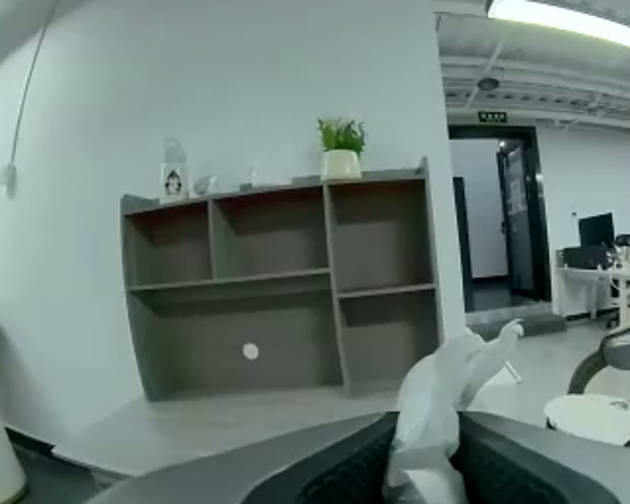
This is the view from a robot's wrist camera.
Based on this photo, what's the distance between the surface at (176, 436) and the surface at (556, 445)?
824 millimeters
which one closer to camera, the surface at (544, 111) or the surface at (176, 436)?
the surface at (176, 436)
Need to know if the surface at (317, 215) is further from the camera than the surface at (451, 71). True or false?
false
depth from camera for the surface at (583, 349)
2085 millimeters
